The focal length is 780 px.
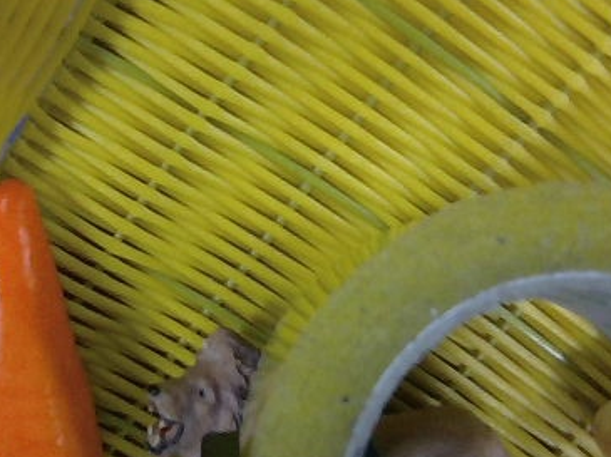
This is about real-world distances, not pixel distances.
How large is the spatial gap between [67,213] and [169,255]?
1.07 inches

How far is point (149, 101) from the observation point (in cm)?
18.1

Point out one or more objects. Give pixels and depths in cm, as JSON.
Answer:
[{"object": "roll", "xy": [481, 283], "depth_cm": 13.0}]

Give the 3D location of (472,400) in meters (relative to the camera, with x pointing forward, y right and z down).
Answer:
(0.214, 0.044, 0.046)

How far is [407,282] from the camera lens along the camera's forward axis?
130mm

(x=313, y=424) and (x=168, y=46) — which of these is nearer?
(x=313, y=424)

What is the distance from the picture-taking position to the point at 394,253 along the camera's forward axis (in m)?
0.131

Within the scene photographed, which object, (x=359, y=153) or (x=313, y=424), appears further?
(x=359, y=153)

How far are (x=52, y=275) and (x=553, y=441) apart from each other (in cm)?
14.0

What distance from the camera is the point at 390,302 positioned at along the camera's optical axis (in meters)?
0.129

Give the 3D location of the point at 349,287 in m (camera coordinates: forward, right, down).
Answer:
(0.130, 0.007, 0.010)

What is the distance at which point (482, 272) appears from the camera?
13.0 centimetres

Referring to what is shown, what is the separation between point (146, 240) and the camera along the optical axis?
0.191 meters

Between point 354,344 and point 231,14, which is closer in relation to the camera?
point 354,344

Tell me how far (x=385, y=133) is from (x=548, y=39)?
43 millimetres

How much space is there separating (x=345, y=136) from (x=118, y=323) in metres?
0.075

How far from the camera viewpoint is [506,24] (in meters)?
0.184

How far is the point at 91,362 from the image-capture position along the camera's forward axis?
7.87 inches
